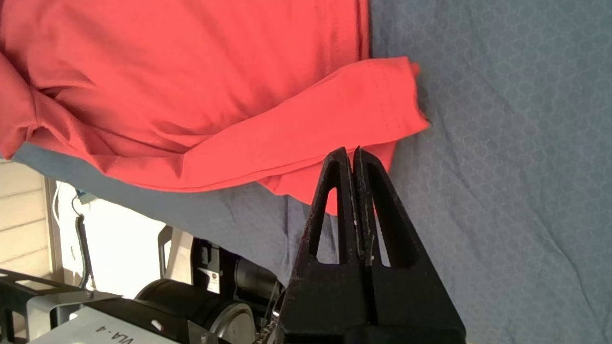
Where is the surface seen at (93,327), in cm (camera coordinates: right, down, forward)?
(-27.7, 20.4, 46.5)

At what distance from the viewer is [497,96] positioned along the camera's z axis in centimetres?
19.7

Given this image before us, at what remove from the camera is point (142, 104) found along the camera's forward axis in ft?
0.981

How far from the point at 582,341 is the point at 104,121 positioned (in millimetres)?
415

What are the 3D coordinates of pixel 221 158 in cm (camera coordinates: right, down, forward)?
(-6.0, -0.9, 25.4)

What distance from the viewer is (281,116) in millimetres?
216

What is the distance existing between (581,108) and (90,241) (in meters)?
1.494

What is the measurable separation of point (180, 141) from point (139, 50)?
8.3cm

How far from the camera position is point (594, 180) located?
0.619ft

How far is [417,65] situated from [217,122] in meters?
0.157

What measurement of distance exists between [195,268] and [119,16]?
2.129 feet

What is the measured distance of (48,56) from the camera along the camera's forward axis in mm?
338

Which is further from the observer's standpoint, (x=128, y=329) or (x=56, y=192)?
(x=56, y=192)

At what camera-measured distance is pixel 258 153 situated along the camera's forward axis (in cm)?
23.4

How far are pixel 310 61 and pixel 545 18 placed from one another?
0.134m

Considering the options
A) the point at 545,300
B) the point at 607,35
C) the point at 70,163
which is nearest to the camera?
the point at 607,35

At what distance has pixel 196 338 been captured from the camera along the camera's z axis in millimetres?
461

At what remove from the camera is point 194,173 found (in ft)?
0.901

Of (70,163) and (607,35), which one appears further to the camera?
(70,163)

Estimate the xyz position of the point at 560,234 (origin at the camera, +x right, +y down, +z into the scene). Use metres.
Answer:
(0.152, 0.038, 0.201)

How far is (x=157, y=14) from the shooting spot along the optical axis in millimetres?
278

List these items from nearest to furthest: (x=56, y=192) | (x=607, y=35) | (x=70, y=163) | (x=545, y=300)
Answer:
(x=607, y=35)
(x=545, y=300)
(x=70, y=163)
(x=56, y=192)

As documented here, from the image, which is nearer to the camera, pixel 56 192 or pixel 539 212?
pixel 539 212
